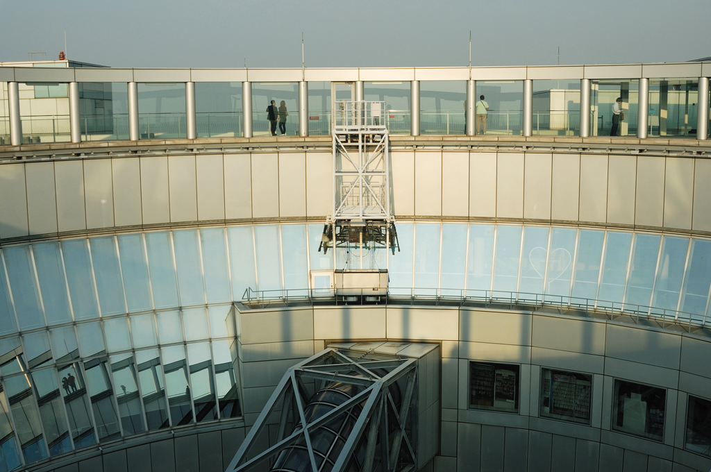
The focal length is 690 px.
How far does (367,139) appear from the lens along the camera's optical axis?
86.7 ft

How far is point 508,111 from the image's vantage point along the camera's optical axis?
26406 mm

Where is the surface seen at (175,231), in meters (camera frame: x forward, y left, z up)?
(25.45, 6.69, 0.17)

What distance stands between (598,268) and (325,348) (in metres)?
10.3

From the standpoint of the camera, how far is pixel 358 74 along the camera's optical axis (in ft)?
88.2

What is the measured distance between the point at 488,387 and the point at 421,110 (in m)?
10.8

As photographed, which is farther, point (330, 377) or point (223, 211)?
point (223, 211)

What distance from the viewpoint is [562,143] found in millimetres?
25438

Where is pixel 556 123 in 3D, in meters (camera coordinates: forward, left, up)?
(26.06, -7.65, 4.27)

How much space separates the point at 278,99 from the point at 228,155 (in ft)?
10.1

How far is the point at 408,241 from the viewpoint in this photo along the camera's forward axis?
87.5 ft

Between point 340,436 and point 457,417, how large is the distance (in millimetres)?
5780

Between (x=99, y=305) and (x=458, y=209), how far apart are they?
13.6 m

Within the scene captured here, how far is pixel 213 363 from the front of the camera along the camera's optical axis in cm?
2514

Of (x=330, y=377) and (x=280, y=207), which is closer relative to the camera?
(x=330, y=377)

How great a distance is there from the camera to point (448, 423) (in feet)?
80.2

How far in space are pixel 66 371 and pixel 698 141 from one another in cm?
2311

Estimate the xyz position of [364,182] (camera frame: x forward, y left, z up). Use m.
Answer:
(25.38, -0.35, 1.99)

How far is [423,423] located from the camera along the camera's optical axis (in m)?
23.1

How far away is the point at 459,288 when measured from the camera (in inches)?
1019
